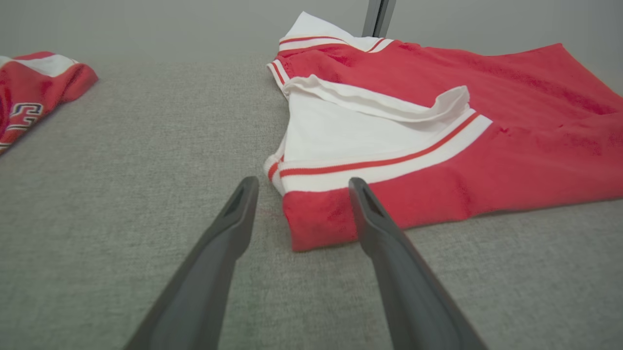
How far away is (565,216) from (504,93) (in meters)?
0.14

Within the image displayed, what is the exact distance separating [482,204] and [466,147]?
0.04 meters

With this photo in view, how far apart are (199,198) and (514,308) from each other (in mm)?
165

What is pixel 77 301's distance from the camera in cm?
9.5

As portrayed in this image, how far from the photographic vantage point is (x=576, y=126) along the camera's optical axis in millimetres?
194

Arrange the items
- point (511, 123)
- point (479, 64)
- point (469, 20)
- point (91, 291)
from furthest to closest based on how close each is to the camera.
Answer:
point (469, 20)
point (479, 64)
point (511, 123)
point (91, 291)

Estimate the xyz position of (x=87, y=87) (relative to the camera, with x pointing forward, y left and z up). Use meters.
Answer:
(0.205, 0.201, 0.074)

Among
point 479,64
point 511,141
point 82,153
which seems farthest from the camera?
point 479,64

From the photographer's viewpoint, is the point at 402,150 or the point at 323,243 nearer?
the point at 323,243

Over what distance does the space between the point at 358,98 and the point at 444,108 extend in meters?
0.06

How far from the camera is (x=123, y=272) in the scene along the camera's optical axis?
10.4 centimetres

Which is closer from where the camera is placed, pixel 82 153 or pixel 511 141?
pixel 82 153

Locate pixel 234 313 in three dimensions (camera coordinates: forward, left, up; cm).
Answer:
(9.7, 3.2, -6.0)

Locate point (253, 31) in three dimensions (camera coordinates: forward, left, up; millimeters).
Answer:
(539, 132, 317)

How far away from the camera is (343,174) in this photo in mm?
128

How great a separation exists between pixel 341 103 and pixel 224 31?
492 mm

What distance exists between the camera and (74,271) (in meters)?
0.10

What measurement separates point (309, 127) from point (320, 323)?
0.11 meters

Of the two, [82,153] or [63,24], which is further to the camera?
[63,24]

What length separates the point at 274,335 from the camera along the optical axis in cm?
9.4

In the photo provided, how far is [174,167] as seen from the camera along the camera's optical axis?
145 millimetres

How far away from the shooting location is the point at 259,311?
0.324 feet

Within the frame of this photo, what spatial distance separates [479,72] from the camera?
0.876 ft
